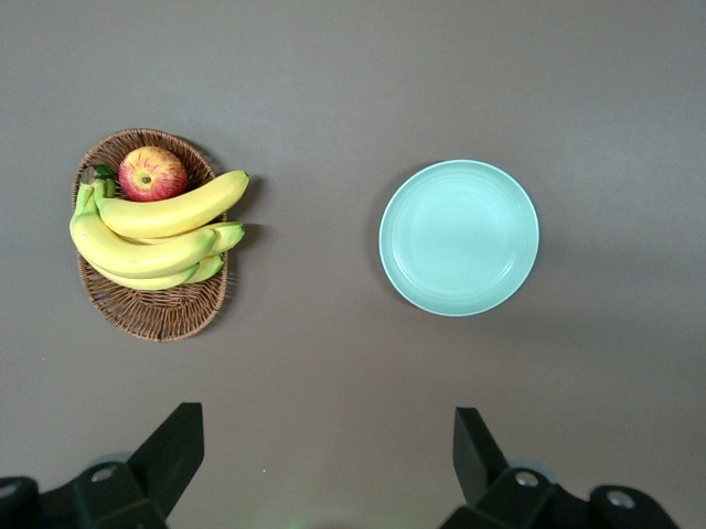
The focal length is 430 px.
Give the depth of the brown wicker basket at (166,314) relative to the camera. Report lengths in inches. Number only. 23.4
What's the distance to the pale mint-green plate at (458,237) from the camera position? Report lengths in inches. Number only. 21.9
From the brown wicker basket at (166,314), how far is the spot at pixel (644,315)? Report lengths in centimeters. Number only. 65.2
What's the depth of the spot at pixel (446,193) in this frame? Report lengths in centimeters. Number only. 54.4
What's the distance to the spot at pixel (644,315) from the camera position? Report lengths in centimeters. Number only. 56.6
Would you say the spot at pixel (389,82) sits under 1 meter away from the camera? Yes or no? yes
